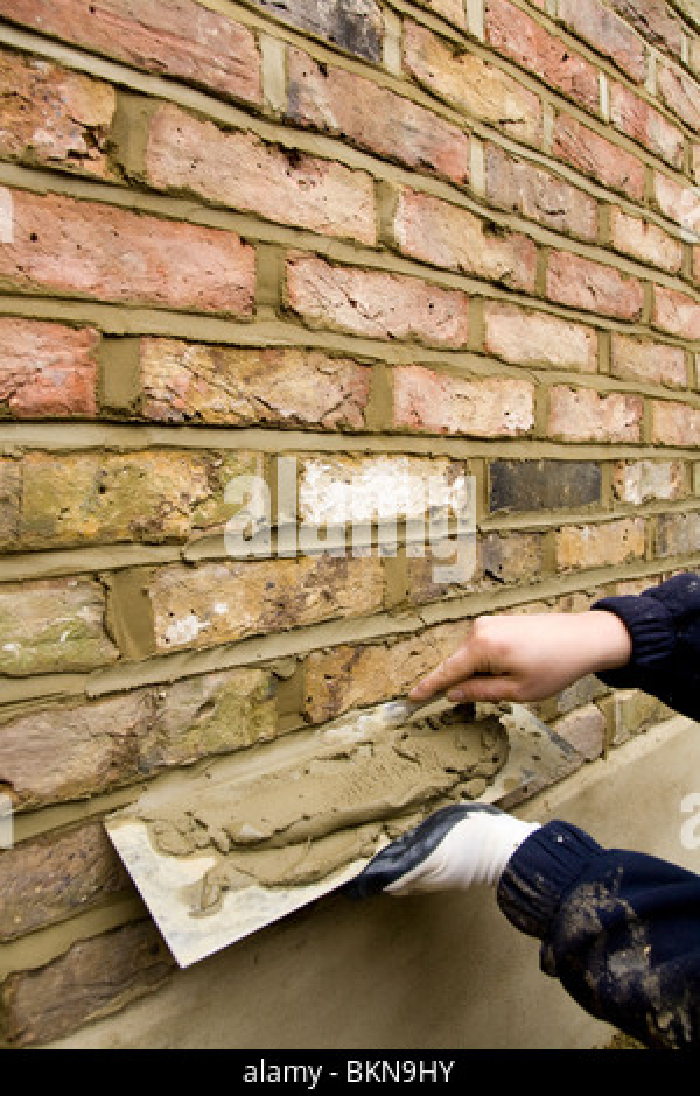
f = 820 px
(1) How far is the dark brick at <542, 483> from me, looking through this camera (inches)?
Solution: 31.7
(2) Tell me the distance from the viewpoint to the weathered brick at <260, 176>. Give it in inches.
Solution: 22.8
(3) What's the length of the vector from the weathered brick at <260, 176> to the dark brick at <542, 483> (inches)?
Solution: 15.4
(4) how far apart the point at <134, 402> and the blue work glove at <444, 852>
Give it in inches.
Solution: 15.0
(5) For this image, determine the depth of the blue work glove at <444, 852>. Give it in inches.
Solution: 23.2
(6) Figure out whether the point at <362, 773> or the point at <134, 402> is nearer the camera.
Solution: point at <134, 402>
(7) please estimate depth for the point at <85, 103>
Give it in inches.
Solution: 20.0
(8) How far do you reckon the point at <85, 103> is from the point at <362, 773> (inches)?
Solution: 19.3
